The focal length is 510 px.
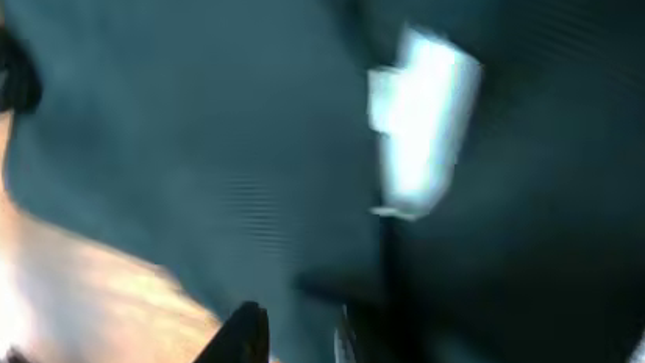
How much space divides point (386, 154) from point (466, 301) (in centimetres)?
4.1

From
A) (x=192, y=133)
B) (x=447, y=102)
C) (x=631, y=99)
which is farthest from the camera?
(x=192, y=133)

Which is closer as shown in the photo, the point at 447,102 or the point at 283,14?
the point at 447,102

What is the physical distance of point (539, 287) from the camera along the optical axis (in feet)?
0.384

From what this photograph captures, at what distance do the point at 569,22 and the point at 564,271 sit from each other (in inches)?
2.08

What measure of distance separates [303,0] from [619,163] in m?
0.080

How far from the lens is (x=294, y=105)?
14.3cm

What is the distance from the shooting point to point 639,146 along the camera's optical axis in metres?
0.095

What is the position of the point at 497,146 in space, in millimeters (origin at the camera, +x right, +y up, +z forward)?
(37, 8, 110)

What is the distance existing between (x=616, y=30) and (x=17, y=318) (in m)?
0.467

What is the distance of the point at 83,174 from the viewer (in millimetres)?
227

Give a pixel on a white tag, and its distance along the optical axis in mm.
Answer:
[422,122], 118 mm

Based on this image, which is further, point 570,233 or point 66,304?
point 66,304

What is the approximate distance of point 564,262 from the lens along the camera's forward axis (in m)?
0.112

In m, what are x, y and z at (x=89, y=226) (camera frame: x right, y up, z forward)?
(-0.113, -0.022, 0.243)

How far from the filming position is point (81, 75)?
209 millimetres

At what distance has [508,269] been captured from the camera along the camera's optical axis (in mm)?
119

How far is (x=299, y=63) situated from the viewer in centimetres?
13.7
